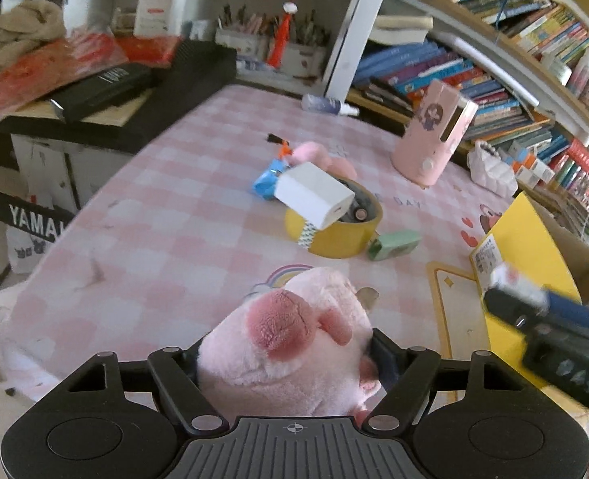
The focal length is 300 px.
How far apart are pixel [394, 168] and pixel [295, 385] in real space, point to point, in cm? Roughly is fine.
43 centimetres
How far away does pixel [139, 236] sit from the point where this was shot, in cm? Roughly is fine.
24 centimetres
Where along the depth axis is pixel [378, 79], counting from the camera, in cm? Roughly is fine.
58 centimetres
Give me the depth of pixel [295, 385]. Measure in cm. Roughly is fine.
9 centimetres
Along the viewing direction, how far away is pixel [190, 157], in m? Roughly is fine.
0.34 metres
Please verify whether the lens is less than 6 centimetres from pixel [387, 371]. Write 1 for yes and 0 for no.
0
